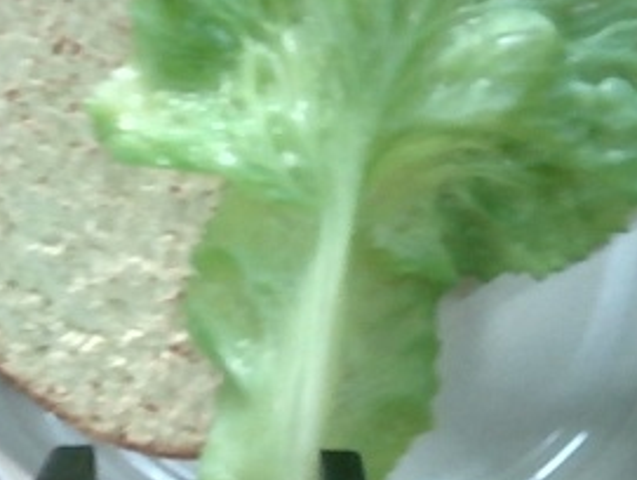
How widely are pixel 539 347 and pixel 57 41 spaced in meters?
0.122

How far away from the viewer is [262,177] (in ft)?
0.560

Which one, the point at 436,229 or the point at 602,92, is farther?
the point at 436,229

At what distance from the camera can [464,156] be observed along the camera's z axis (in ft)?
0.541

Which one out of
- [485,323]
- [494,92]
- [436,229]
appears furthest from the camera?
[485,323]

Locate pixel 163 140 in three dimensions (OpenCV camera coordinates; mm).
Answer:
(-30, -19, 174)

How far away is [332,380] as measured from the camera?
17.7 cm

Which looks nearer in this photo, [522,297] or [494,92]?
[494,92]

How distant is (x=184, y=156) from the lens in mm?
174

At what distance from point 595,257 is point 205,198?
8.1 cm

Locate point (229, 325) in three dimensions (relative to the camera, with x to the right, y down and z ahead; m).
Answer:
(-0.018, 0.017, 0.184)

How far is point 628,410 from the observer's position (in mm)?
189

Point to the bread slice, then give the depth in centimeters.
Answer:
(41, 168), 20.0 centimeters

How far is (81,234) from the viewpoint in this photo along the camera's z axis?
203 millimetres

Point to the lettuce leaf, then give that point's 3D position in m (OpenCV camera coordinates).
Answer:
(501, 50), at (0.031, -0.032, 0.155)

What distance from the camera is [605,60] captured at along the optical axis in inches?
6.18

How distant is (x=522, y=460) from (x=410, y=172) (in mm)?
73

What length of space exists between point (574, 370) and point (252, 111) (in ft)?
0.288

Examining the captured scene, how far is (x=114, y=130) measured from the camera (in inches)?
6.99
